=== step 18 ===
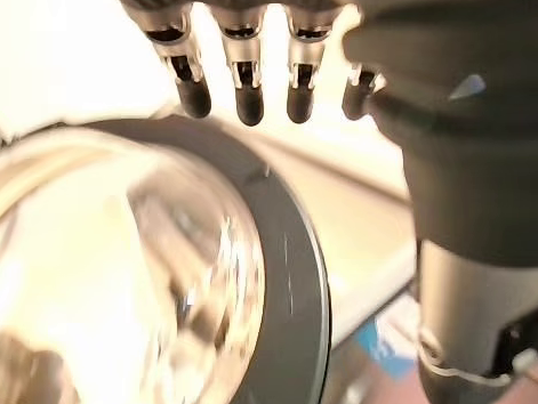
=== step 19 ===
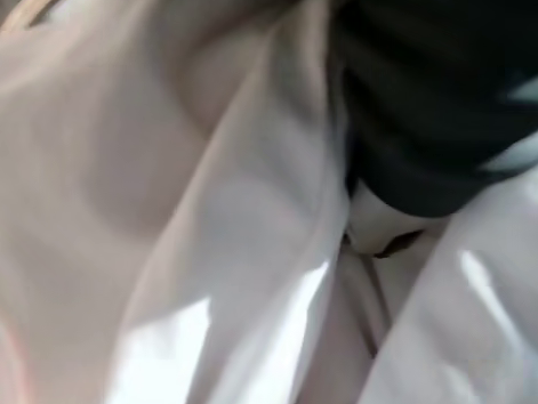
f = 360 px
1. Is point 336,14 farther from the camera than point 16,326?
no
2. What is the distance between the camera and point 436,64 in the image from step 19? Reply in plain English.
The camera is separated from point 436,64 in the image from step 19 by 66 mm.
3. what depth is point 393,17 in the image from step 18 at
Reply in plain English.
The distance from the camera to point 393,17 in the image from step 18 is 62 mm.
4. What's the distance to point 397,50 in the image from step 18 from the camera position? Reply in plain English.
Measured from the camera, point 397,50 in the image from step 18 is 65 mm away.
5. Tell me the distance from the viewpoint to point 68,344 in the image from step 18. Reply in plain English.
The distance between the lens and point 68,344 in the image from step 18 is 216 mm.
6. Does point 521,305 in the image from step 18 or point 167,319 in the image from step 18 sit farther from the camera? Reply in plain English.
Of the pair point 521,305 in the image from step 18 and point 167,319 in the image from step 18, the one farther out is point 167,319 in the image from step 18.
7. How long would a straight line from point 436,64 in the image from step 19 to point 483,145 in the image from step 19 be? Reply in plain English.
The direct distance between point 436,64 in the image from step 19 and point 483,145 in the image from step 19 works out to 17 mm.
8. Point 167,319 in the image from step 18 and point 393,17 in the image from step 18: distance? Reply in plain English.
The distance from point 167,319 in the image from step 18 to point 393,17 in the image from step 18 is 202 mm.
